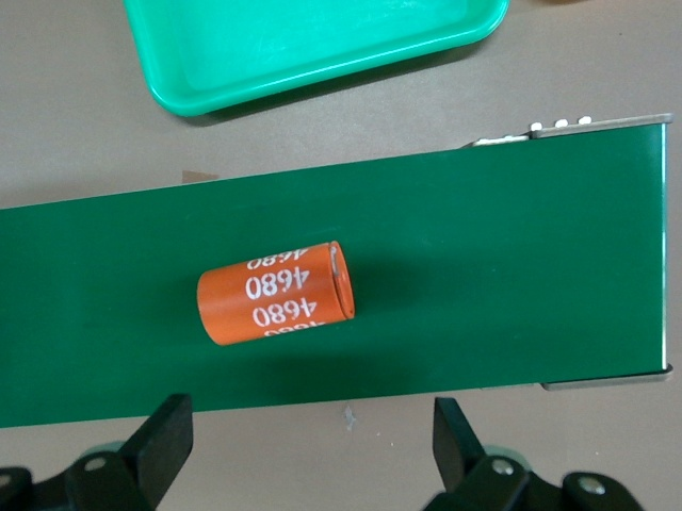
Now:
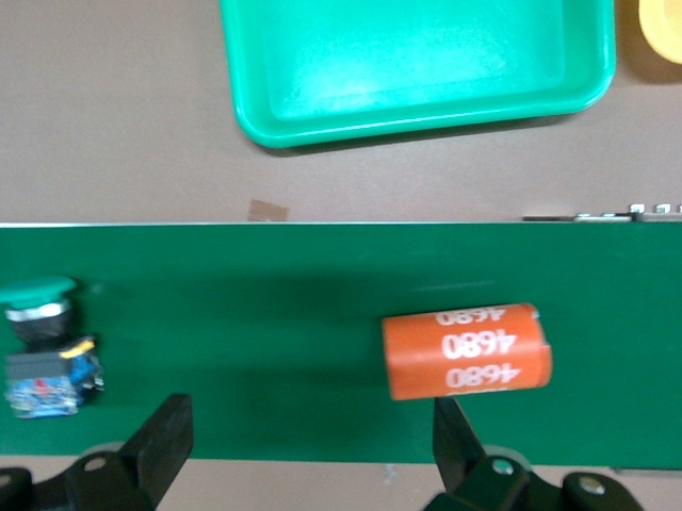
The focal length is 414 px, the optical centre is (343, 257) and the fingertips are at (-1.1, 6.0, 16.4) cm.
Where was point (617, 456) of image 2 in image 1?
[542, 372]
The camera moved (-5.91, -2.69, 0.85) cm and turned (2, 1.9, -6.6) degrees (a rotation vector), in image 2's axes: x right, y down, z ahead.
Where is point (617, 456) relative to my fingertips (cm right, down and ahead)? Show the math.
In image 1: (542, 372)
Lens distortion: small
Without the rotation = (542, 372) rotated by (-2, -1.9, 6.6) degrees = (512, 407)
Shift in x = 512 - 617 = -105 px
Pixels from centre = 512 - 343 = 169 px
Depth = (focal length · move right - pixels from centre · move ahead) / shift = (414 · (-5.91) - 169 · 0.85) / (-105) = (-2446.74 - 143.65) / (-105) = -2590.39 / (-105) = 24.7 cm
Right of the camera ≈ 16.6 cm
Down from the camera ≈ 12.1 cm
Offset = (right, down, depth) - fingertips = (16.6, 12.1, 24.7) - (-1.1, 6.0, 16.4) = (17.7, 6.1, 8.3) cm
Would closing now pinch that exact spot? no
